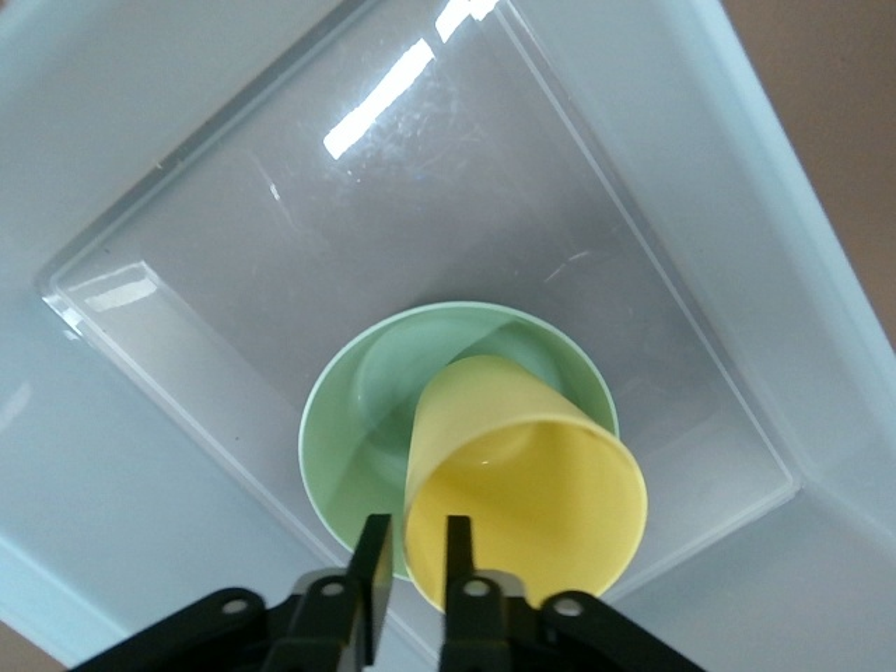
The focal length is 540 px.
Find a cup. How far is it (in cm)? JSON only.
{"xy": [525, 483], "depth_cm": 22.7}
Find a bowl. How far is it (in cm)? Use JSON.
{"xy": [352, 422], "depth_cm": 24.2}
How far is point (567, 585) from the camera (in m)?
0.18
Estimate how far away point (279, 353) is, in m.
0.24
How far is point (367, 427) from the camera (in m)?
0.25
